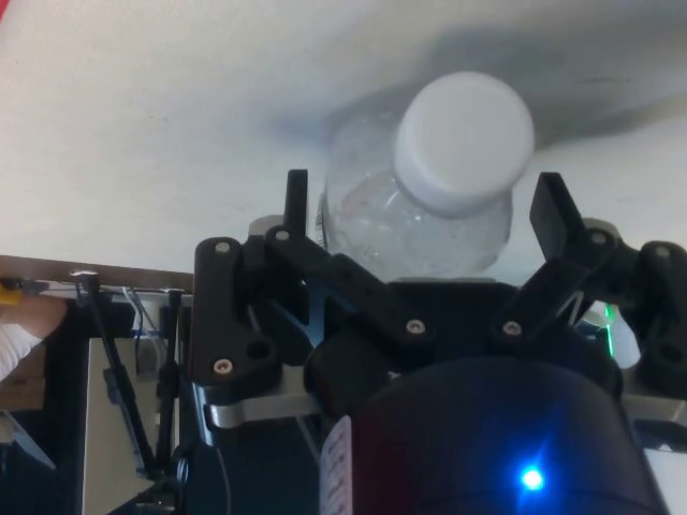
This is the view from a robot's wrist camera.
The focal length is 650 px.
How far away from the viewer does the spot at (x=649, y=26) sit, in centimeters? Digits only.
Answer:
16.3
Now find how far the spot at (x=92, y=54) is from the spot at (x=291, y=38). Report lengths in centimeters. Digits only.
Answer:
5.8
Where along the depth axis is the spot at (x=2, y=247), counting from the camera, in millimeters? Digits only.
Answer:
531
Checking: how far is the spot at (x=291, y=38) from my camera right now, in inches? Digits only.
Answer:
6.8
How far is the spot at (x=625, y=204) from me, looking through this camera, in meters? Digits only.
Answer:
0.348
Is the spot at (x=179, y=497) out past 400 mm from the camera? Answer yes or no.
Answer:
yes
